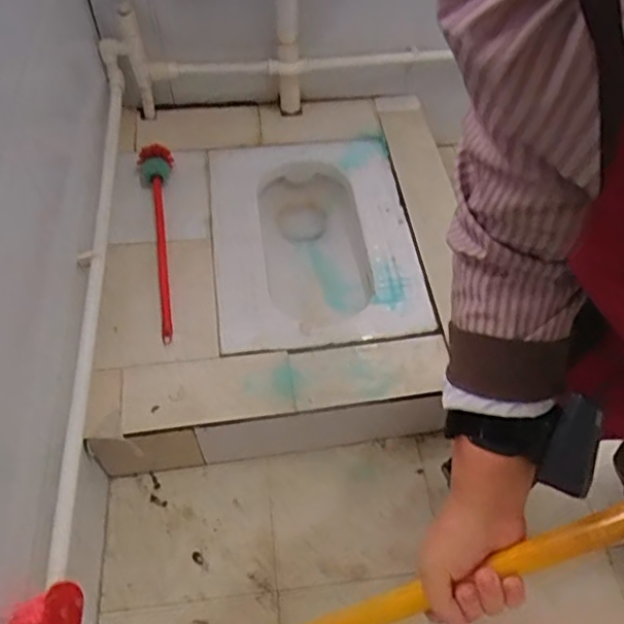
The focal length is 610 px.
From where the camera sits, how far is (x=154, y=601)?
1.05 m

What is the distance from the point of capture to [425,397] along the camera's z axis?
1.12 metres

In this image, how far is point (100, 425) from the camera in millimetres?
1065

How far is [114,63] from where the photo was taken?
1.39m

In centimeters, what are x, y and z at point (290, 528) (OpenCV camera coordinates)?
(-3.9, 39.9, 112.1)

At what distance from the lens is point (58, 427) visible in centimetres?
95.9

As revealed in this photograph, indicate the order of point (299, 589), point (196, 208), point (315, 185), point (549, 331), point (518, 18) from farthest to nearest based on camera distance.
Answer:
point (315, 185), point (196, 208), point (299, 589), point (549, 331), point (518, 18)

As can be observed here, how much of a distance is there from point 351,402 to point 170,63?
93.2cm

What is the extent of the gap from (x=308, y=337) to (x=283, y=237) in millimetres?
356

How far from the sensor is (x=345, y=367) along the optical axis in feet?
3.74

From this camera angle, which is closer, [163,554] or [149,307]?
[163,554]

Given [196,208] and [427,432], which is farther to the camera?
[196,208]

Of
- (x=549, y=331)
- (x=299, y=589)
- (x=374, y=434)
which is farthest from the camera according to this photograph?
(x=374, y=434)

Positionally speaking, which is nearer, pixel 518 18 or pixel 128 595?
pixel 518 18

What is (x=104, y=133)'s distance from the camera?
1338mm

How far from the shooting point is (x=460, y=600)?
1.437ft

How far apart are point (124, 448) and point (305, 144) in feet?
2.86

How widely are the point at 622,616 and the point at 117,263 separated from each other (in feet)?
3.66

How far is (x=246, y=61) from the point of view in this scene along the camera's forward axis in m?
1.48

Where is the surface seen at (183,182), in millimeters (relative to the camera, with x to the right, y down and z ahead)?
(-295, -297, 1415)

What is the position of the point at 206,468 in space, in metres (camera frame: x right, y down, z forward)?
(-0.205, 0.304, 1.193)

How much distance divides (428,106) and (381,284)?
2.087 feet

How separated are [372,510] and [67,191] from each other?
33.21 inches
